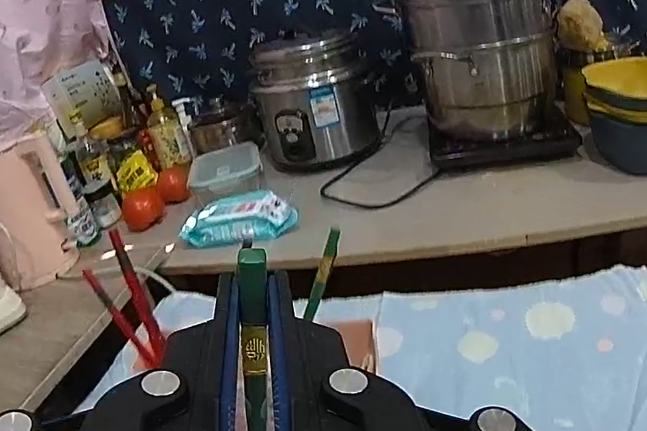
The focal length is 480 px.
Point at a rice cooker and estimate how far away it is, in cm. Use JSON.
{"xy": [310, 89], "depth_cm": 91.3}
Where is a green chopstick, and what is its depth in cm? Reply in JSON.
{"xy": [254, 333], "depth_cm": 11.8}
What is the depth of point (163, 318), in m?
0.664
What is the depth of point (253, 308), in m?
0.117
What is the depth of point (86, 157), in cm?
107.6
